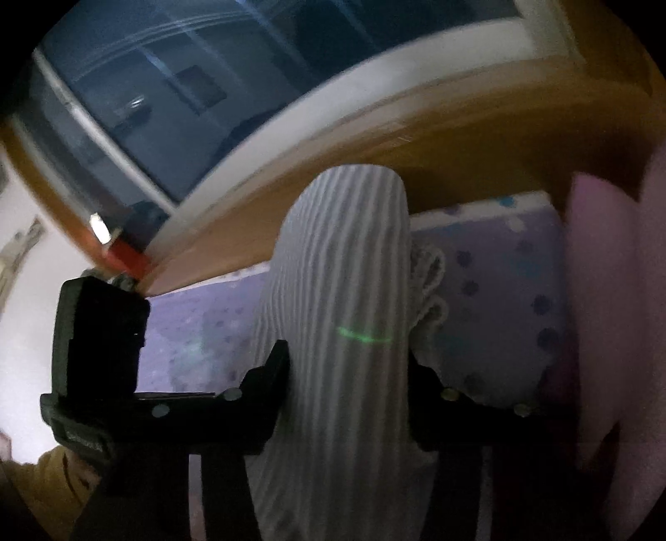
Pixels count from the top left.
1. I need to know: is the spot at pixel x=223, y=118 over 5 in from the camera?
Yep
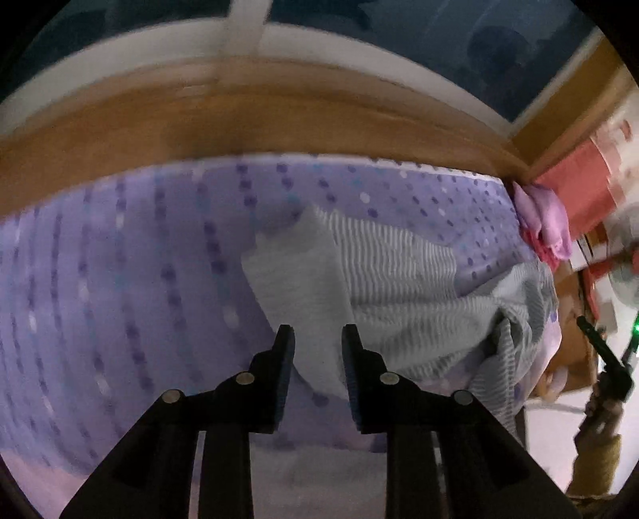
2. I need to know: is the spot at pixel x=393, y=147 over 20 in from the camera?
Nope
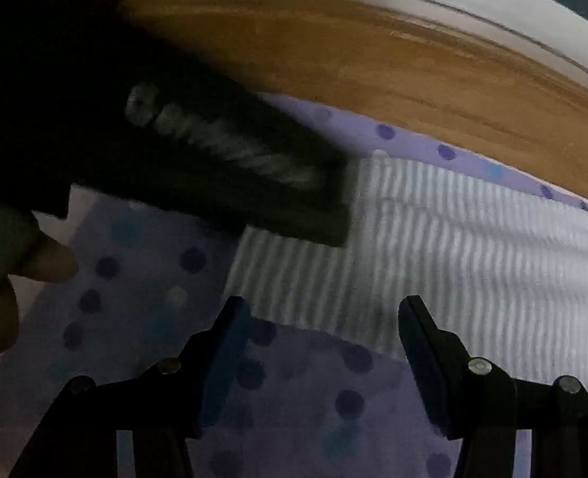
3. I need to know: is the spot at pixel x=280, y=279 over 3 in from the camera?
Yep
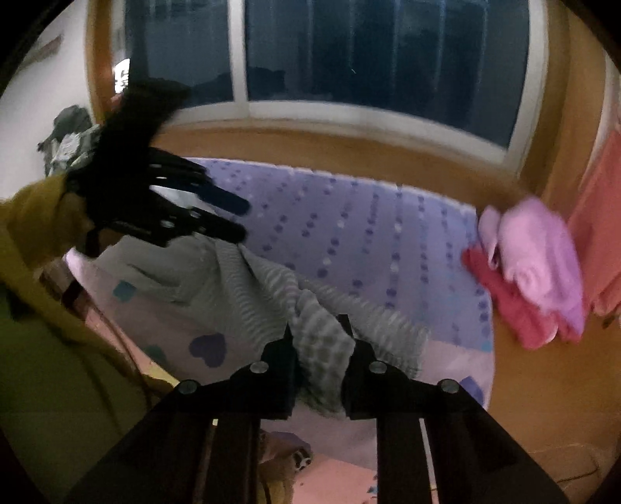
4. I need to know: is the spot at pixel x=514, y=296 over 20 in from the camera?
Nope
